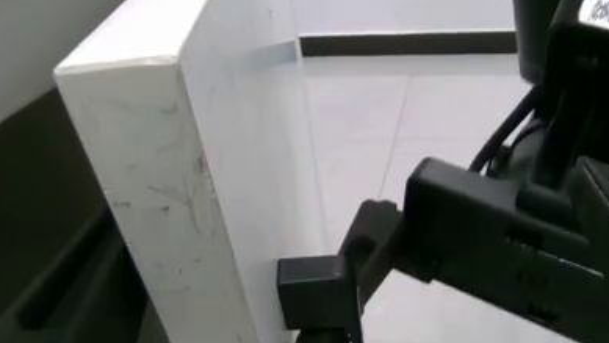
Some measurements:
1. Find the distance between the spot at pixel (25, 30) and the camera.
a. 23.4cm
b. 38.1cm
a
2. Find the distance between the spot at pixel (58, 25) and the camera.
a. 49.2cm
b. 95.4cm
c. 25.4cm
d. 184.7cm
c
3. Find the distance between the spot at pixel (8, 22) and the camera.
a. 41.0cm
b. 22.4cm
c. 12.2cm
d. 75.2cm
b
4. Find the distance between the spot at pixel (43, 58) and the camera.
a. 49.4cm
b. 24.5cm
b
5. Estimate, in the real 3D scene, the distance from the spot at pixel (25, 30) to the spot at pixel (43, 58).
1.5cm
